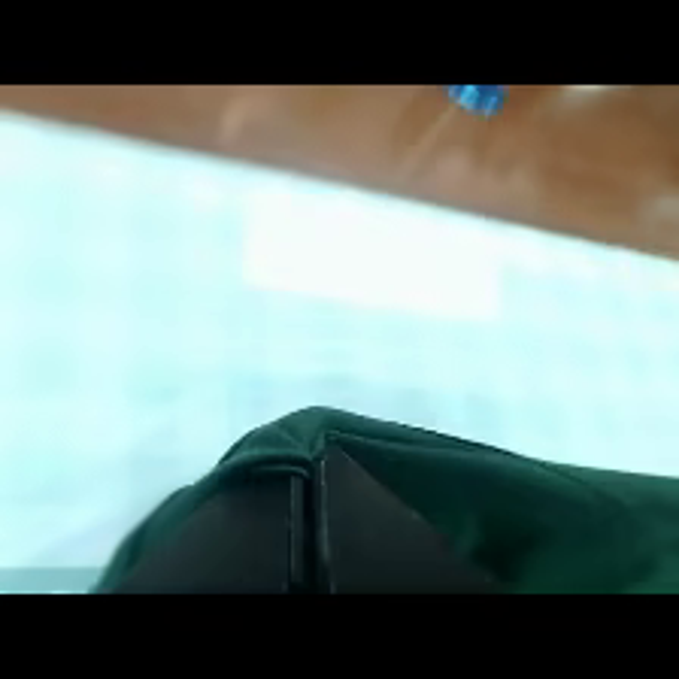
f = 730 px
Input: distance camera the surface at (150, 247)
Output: 57.8 centimeters
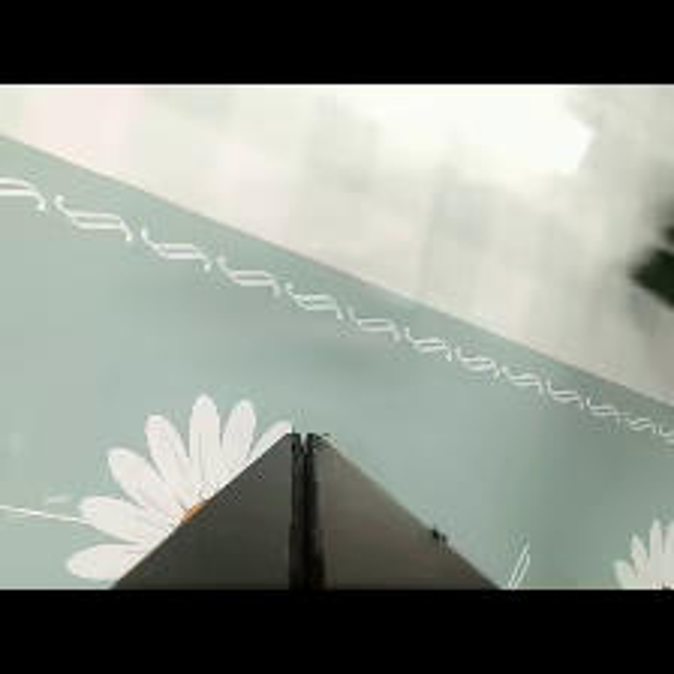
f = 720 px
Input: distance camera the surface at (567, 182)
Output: 42.3 centimeters
